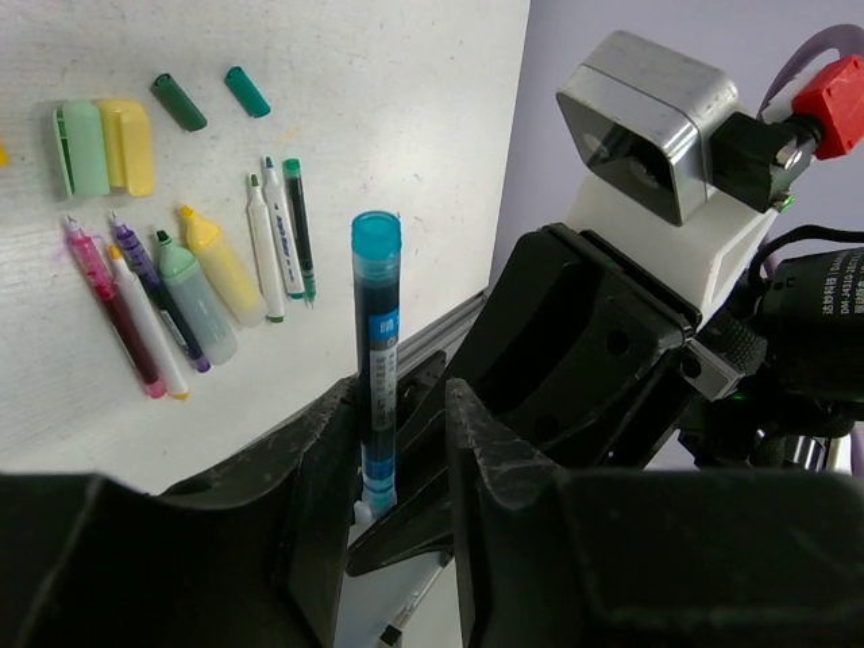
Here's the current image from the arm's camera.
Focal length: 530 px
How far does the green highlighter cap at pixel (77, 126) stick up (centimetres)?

2.1 centimeters

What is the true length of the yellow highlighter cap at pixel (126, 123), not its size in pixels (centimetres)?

4.6 centimeters

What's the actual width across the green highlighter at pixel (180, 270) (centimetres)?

2.2 centimeters

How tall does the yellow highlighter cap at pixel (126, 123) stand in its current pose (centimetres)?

1.9 centimeters

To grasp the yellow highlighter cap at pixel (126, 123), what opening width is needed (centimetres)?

2.2 centimeters

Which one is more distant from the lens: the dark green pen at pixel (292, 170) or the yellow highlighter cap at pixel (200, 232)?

The dark green pen

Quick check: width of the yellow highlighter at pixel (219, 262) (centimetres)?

2.4 centimeters

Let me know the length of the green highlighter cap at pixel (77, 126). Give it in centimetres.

4.0 centimeters

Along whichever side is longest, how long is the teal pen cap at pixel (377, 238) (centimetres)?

1.4 centimeters

